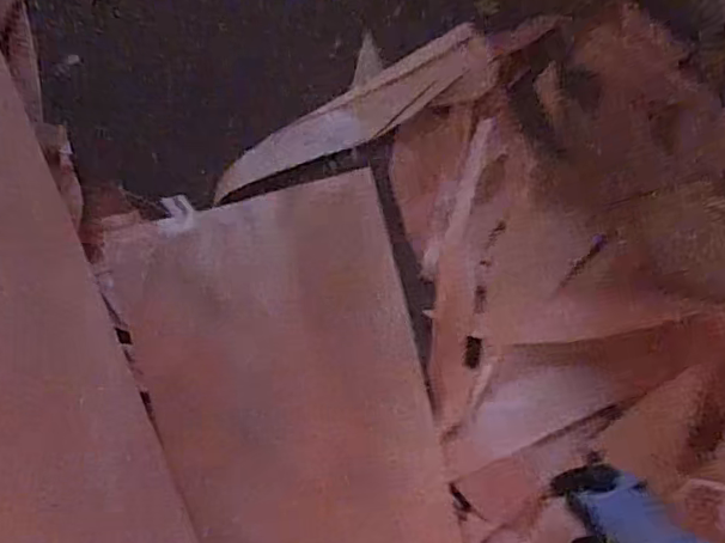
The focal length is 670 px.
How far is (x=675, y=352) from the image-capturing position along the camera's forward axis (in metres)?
0.780

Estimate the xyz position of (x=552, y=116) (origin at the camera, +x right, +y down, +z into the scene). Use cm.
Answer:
(22.3, -18.2, 78.8)

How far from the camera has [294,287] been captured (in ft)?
2.663

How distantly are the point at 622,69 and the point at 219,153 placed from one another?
0.498m

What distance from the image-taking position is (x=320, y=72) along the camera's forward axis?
2.724 ft

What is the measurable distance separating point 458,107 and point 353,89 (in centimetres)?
13.2

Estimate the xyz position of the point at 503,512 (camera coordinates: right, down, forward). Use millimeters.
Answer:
(170, 292, 811)

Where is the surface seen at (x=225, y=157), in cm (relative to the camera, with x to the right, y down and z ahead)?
(-17.5, -14.6, 85.3)

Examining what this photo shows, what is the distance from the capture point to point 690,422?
786mm

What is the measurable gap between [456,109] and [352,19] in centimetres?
16.8

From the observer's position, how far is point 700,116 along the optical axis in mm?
775

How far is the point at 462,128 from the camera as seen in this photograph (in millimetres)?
794

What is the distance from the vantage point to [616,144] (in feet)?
2.598

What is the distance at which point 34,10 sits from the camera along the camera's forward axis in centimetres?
80.2

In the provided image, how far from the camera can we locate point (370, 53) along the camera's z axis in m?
0.811

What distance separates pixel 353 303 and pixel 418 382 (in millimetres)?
120

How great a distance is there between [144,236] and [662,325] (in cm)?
62.5

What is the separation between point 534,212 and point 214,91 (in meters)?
0.425
